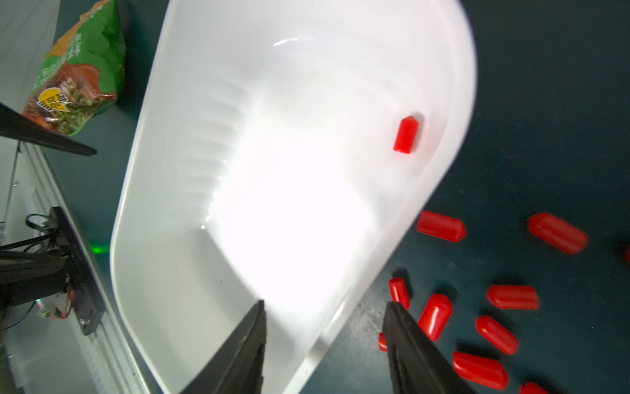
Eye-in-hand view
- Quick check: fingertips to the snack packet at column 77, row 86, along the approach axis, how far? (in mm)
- 175 mm.
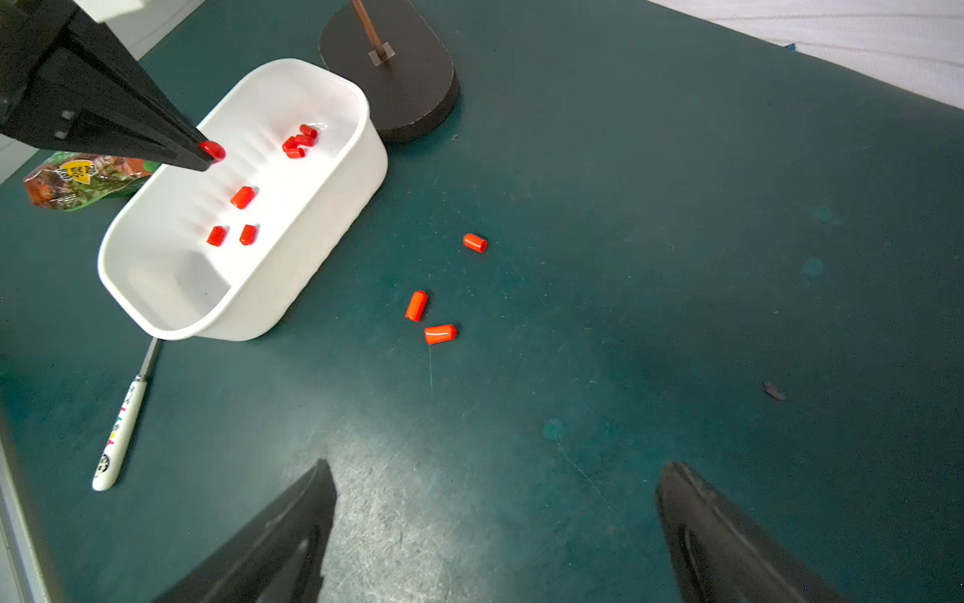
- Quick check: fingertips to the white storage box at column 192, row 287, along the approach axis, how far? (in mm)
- 234 mm.
